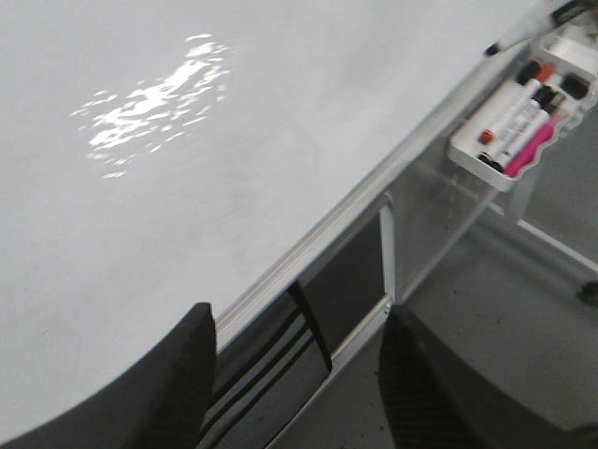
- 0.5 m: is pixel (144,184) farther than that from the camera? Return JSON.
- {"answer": false}
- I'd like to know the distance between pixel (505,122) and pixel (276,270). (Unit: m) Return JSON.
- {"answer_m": 0.367}
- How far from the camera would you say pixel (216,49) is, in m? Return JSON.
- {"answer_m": 0.286}
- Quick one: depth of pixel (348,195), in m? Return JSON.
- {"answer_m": 0.343}
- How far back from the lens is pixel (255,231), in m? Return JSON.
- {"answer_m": 0.311}
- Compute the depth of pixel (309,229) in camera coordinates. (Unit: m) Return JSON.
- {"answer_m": 0.331}
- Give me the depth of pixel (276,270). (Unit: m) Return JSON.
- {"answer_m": 0.321}
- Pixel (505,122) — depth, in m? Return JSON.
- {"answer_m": 0.541}
